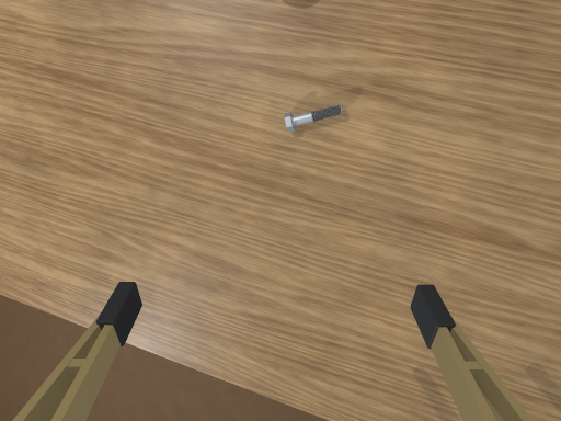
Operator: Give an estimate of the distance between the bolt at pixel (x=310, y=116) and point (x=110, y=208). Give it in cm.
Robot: About 25.8 centimeters.
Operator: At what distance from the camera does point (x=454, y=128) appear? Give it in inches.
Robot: About 11.3 inches.
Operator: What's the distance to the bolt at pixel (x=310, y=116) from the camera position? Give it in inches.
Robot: About 11.8 inches.
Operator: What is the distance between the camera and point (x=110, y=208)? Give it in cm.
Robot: About 38.6 centimeters.
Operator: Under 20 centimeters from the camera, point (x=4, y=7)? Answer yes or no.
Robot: No.
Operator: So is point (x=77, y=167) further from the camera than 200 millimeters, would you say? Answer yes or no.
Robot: Yes.
